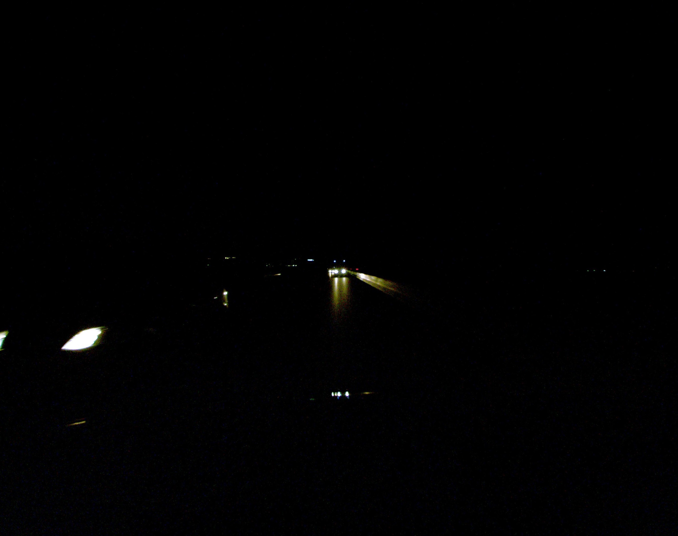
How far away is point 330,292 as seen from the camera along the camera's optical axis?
1655cm

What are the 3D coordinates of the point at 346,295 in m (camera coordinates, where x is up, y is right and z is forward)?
(-1.49, 0.37, 14.61)

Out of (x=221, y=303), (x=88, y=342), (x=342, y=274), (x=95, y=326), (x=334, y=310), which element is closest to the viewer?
(x=88, y=342)

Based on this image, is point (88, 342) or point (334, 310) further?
point (334, 310)

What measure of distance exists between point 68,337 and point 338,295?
11698mm

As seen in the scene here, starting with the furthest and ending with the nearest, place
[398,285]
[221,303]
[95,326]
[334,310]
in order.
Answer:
[398,285] → [334,310] → [221,303] → [95,326]

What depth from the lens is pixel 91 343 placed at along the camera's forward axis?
332 centimetres

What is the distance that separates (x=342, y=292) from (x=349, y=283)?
8831 millimetres

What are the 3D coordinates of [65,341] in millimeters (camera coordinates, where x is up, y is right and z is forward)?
(-973, -3780, 3275)

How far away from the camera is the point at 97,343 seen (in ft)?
11.1

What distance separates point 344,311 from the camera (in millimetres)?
9101

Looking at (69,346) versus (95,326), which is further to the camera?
(95,326)

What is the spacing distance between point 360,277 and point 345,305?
22682 millimetres

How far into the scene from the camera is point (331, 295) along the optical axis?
1463 centimetres

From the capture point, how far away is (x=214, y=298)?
19.8 feet

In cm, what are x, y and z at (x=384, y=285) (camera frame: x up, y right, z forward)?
(-94, 278, 1483)

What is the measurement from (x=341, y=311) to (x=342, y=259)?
126 feet

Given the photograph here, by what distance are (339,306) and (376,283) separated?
8812mm

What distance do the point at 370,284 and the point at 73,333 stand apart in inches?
733

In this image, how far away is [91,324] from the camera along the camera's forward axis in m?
3.64

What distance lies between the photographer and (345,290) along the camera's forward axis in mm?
17140

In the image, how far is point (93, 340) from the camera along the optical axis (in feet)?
10.8

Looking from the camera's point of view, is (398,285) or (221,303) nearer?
(221,303)
